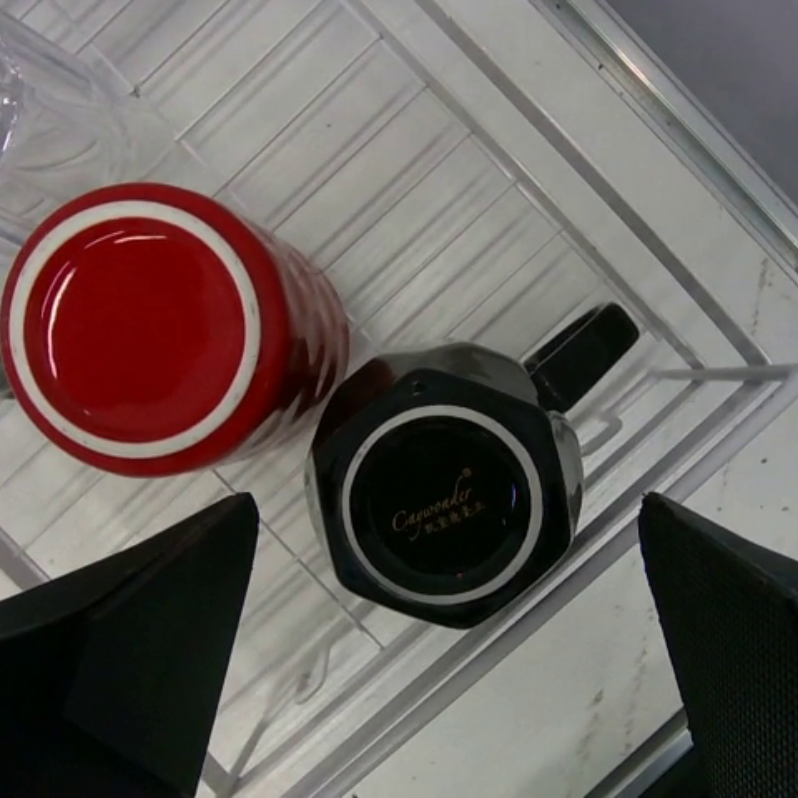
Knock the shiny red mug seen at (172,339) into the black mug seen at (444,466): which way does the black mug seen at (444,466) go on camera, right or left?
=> right
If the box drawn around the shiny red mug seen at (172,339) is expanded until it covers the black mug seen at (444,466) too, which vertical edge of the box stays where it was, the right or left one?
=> left
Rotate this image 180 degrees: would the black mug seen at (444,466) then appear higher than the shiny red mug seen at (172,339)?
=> yes
